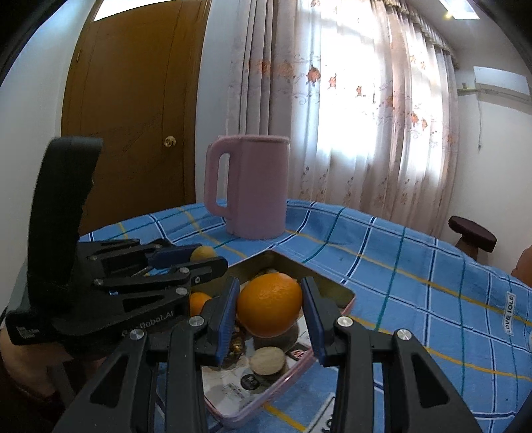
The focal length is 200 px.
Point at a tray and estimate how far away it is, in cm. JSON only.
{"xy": [336, 286], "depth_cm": 23.6}
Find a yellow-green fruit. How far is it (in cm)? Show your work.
Location: (203, 253)
Edge pixels: (190, 256), (214, 250)
Size in the image = sqrt((214 - 190)^2 + (256 - 250)^2) = 25 px
Actual size: about 2.2 cm
Depth = focal length * actual size / size in the image = 200 * 2.2 / 25 = 17.6 cm
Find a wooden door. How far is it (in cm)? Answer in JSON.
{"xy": [133, 117], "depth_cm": 71.2}
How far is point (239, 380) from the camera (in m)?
0.155
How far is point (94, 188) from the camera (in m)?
0.710
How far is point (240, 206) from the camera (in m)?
0.409
